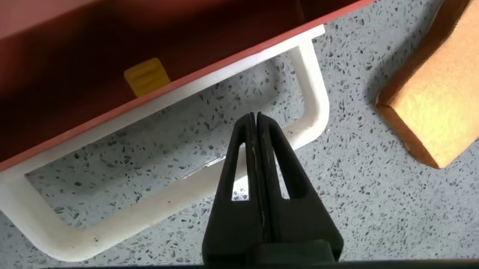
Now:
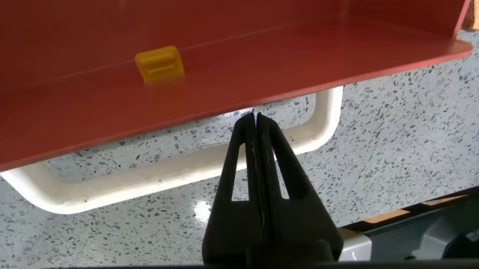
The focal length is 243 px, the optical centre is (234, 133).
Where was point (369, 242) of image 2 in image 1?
out of view
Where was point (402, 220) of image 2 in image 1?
out of view
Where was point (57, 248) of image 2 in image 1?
out of view
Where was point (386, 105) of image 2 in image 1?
[401, 220]
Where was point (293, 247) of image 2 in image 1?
on the gripper
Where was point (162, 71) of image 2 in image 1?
moved
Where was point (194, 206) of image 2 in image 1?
out of view
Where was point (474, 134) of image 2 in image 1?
out of view
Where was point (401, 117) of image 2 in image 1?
[418, 224]
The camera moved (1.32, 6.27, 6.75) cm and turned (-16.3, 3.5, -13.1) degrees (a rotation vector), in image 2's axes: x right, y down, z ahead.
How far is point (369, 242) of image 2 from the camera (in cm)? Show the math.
Same point in image 1: out of view, so can't triangulate
Estimated depth ≈ 32.1 cm
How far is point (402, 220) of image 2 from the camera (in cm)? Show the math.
Same point in image 1: out of view, so can't triangulate
Estimated depth ≈ 32.6 cm
